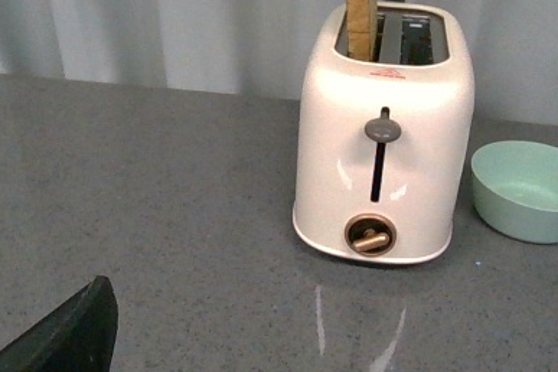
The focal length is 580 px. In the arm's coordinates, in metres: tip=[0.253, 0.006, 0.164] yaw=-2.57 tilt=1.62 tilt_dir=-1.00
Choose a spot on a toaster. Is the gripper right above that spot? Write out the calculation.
Toaster: pixel (384, 121)
Spot straight below the gripper: below the picture
Error right in the picture ≈ 0.056 m
Error up in the picture ≈ 0.270 m
Picture right, in the arm's axes = (cos(yaw), sin(yaw)) = (cos(-2.57), sin(-2.57)) = (-0.841, -0.541)
Picture up, in the arm's axes = (-sin(yaw), cos(yaw)) = (0.541, -0.841)
Move = error right × picture right + error up × picture up = 0.056 × (-0.841, -0.541) + 0.270 × (0.541, -0.841) = (0.099, -0.257) m
Target = tip + move = (0.253, 0.006) + (0.099, -0.257) = (0.352, -0.251) m
Distance to move = √(0.099² + (-0.257)²) = 0.275 m
Lined up (within 0.02 m)? 0.275 ≥ 0.02, so no
